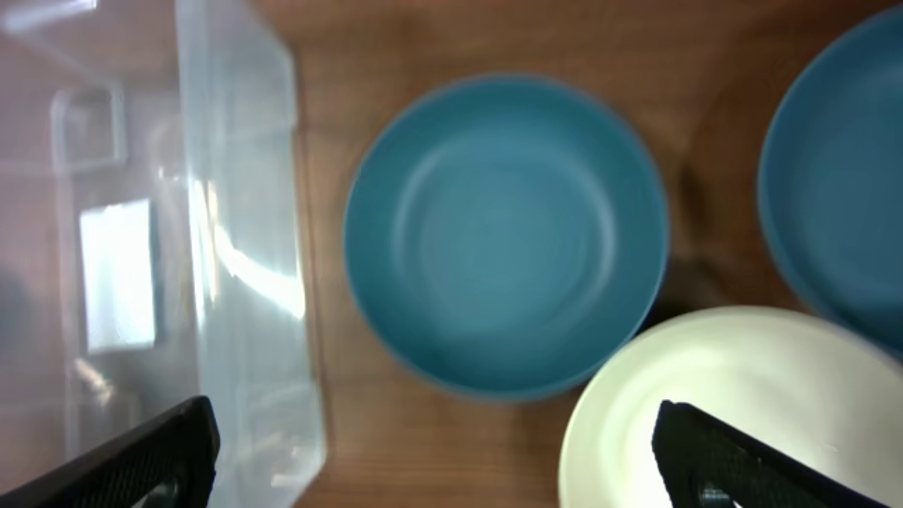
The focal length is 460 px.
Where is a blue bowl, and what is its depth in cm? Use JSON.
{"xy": [505, 219], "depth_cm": 33.1}
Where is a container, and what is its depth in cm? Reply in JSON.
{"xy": [151, 294], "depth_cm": 38.6}
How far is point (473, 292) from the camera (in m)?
0.333
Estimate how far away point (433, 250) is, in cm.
34.1
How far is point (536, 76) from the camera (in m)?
0.332
